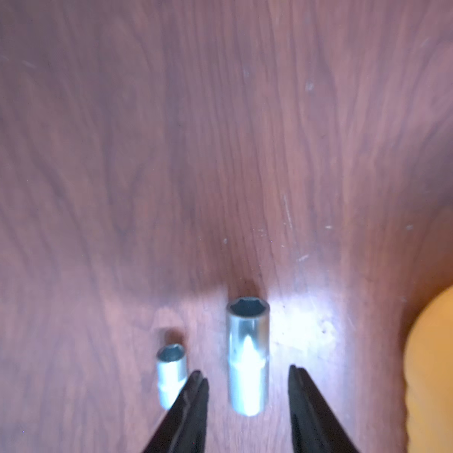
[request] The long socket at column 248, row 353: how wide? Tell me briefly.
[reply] Something like 0.7 inches.
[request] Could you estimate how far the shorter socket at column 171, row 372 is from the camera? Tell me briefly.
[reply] About 4.6 inches from the camera.
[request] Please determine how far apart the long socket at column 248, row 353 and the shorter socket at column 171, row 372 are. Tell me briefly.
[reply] Roughly 1.5 inches.
